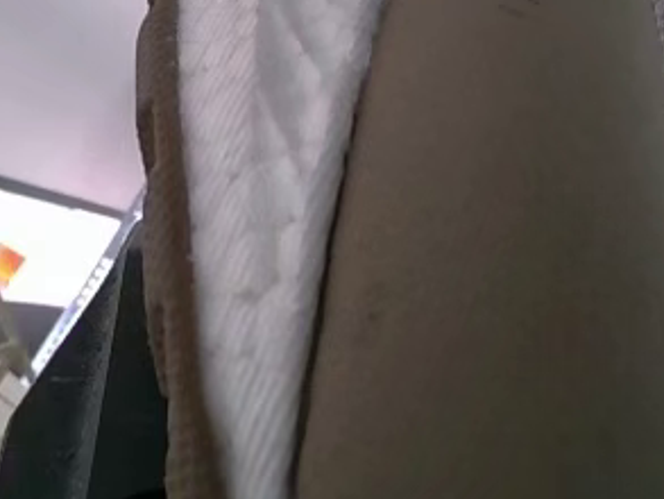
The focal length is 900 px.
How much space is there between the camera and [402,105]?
0.06 meters

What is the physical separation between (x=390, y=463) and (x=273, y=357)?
1.0cm

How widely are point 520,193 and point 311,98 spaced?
0.02 metres

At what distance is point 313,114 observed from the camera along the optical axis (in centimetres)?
6.5

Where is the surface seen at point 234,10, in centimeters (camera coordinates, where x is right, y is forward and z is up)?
(-0.8, 6.7, 1.9)

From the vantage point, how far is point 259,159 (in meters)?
0.06

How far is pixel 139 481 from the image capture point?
0.06m

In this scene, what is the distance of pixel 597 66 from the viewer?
67 mm

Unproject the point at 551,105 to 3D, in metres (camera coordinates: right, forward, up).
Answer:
(0.015, 0.064, 0.010)

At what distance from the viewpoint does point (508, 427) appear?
5.8cm

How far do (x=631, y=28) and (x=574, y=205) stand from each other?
1.8 cm

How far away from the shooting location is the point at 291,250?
0.06 metres

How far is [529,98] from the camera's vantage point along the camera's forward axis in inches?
2.53

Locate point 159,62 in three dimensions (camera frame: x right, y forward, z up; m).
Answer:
(-0.014, 0.069, 0.015)

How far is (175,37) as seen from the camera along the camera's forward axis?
0.223 feet
